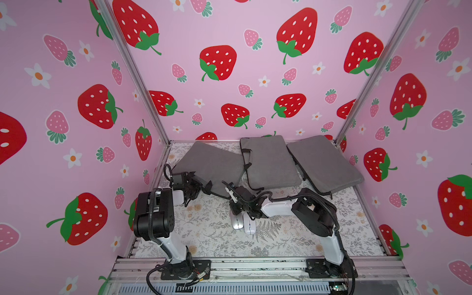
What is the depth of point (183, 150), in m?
1.197
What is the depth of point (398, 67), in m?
0.794
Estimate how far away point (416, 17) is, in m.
0.712
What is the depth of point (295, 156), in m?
1.103
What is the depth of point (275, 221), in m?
0.892
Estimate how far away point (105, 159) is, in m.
0.719
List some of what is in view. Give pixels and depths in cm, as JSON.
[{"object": "aluminium base rail", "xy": [124, 271], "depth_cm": 76.3}]
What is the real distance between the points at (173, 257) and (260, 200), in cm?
37.4
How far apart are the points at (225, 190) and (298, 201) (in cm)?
48.2
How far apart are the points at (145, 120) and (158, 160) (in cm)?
28.6
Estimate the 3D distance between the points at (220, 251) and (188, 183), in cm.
35.2
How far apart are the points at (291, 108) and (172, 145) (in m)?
0.818
